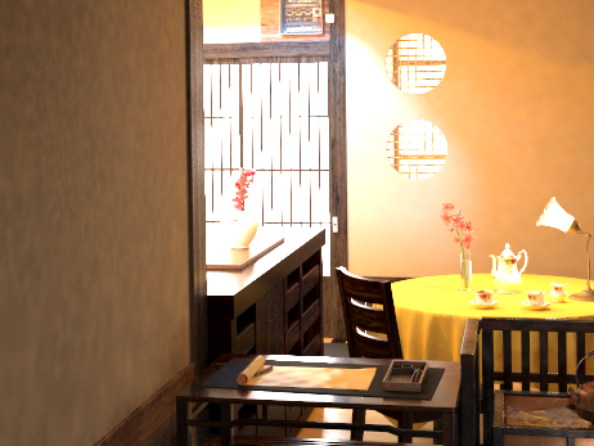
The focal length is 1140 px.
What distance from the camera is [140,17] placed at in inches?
141

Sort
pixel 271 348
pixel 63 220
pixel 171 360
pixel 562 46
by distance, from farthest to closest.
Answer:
pixel 562 46
pixel 271 348
pixel 171 360
pixel 63 220

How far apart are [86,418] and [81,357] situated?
0.58 feet

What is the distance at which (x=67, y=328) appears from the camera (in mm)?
3040

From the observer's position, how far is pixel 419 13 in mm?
7829

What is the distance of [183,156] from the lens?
408 cm

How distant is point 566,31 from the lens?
25.1 feet

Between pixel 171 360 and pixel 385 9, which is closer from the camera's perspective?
pixel 171 360

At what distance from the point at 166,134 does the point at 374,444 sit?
1.39 meters

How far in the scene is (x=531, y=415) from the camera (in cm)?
370

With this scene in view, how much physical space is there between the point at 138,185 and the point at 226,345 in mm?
1023

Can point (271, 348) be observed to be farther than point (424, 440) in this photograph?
No

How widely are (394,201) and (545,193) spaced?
103 cm

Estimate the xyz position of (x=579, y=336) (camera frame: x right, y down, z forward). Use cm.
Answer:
(97, 38, 400)

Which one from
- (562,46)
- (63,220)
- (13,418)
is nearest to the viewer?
(13,418)

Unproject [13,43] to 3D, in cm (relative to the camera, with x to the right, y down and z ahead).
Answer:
(-67, -43, 266)

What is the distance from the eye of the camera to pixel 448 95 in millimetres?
7862

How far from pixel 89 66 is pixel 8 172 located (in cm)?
60

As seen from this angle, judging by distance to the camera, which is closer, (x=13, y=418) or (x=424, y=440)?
(x=13, y=418)

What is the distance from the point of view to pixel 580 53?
25.2ft

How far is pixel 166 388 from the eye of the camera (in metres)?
3.89

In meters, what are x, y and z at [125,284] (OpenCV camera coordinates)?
(-0.52, 0.19, 3.49)

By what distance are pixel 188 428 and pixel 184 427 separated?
13 millimetres
